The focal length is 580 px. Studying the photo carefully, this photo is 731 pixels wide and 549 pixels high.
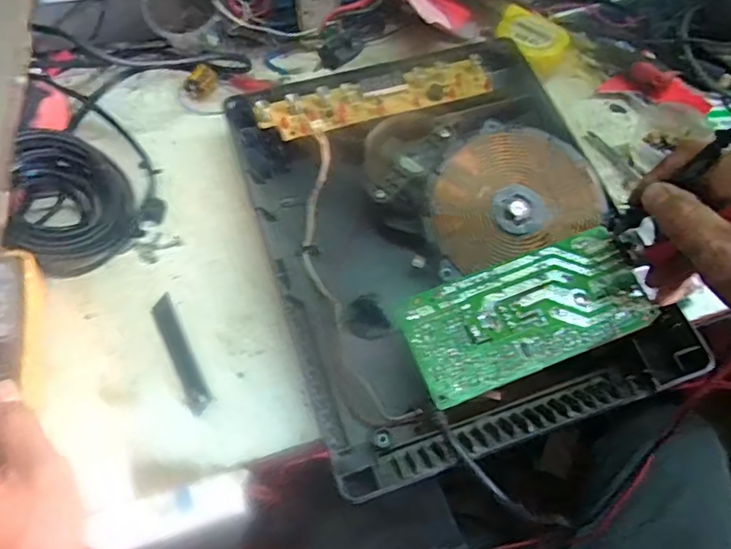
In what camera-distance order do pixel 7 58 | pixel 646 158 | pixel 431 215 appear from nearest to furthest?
1. pixel 7 58
2. pixel 431 215
3. pixel 646 158

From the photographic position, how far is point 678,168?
34.5 centimetres

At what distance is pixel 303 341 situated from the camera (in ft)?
1.361

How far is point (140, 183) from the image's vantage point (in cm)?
51.0

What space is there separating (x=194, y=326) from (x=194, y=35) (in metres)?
0.294

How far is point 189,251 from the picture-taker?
0.480 metres

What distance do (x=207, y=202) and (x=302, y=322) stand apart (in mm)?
149

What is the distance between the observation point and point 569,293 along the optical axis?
400mm

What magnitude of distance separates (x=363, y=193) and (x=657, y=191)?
0.219 m

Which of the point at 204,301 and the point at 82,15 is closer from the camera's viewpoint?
the point at 204,301

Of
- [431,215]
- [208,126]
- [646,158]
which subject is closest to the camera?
[431,215]

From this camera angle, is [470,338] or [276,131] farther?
[276,131]

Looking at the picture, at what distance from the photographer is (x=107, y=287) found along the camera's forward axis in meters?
0.466

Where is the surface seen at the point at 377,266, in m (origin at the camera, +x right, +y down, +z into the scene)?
(0.010, -0.006, 0.453)

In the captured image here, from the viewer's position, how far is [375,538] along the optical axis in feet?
1.762

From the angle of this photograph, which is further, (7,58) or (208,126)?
(208,126)

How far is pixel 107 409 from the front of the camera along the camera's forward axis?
0.417 metres

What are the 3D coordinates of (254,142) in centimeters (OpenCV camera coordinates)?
(-8.9, -10.7, 48.4)

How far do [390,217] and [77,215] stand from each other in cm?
25.7

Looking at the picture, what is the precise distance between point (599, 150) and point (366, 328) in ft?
0.904

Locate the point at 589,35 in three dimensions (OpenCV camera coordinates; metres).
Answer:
(0.221, -0.235, 0.568)

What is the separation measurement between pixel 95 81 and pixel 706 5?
0.593 metres

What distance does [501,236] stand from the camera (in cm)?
43.7
